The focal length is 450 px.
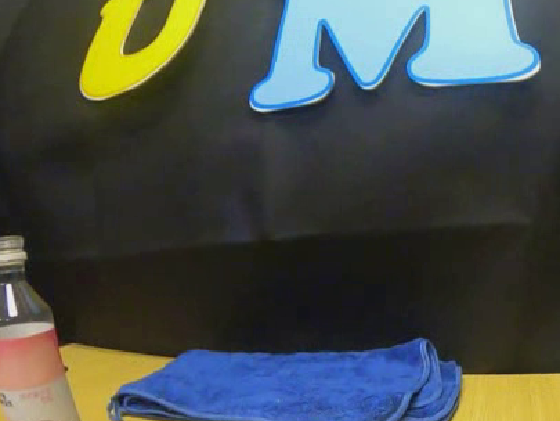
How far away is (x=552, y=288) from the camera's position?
0.397m

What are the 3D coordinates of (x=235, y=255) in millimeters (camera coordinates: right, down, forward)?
(-57, 60, 557)

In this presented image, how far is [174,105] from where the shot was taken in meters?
0.615

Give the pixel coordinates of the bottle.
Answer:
[35,398]

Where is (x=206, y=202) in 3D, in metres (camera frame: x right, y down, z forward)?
(-0.098, -0.013, 0.578)

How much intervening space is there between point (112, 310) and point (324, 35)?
52.1 cm

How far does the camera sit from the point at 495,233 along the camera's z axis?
1.400ft

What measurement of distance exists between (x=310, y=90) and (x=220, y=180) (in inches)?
6.49

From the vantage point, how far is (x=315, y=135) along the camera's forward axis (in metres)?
0.521

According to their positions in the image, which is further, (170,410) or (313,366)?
(313,366)

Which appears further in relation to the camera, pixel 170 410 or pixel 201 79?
pixel 201 79

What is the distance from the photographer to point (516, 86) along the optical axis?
16.98 inches

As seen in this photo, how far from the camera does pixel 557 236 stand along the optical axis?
39.9 cm

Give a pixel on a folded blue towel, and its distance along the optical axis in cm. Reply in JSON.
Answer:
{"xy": [295, 391], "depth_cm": 40.4}

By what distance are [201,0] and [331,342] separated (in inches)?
23.69

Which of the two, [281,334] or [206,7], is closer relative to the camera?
[281,334]

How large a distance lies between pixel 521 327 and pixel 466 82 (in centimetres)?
32.4

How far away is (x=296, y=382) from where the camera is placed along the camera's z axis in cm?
42.4

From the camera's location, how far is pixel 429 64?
47.4 cm
